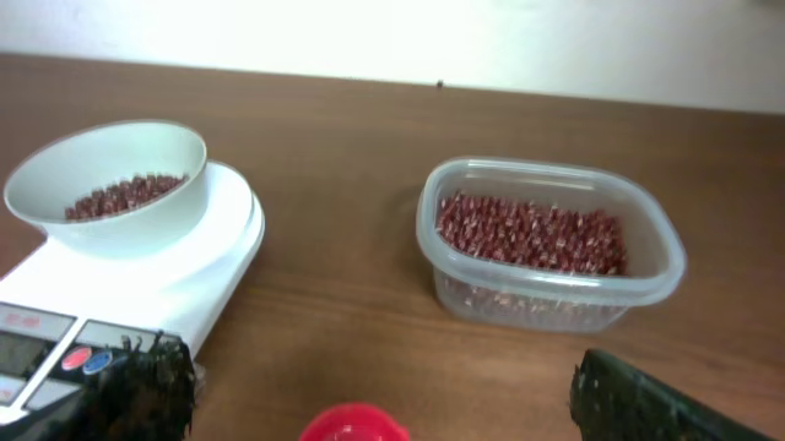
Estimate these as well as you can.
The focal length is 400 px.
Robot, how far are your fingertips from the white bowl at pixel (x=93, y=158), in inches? Roughly 13 inches.
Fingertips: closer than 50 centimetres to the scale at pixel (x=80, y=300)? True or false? True
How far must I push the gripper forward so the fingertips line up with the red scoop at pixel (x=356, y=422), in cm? Still 7 centimetres.
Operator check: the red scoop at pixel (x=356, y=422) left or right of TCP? Left!
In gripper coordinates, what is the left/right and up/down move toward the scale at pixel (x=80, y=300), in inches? Move the gripper 8 inches left and 3 inches down.
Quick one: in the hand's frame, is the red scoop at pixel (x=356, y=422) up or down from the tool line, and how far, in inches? You'd move 4 inches down.
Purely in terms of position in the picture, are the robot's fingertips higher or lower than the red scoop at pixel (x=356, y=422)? The robot's fingertips are higher in the picture.
